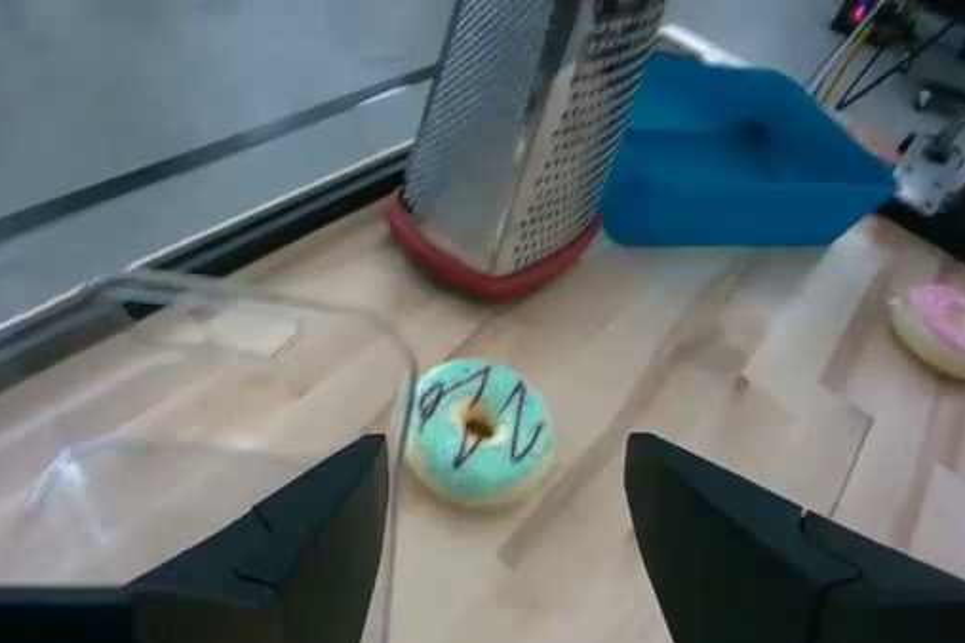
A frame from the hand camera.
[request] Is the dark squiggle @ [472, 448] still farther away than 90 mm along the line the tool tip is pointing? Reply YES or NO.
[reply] YES
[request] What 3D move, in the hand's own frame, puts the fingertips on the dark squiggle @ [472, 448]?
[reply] 3 mm to the left; 94 mm down; 171 mm forward
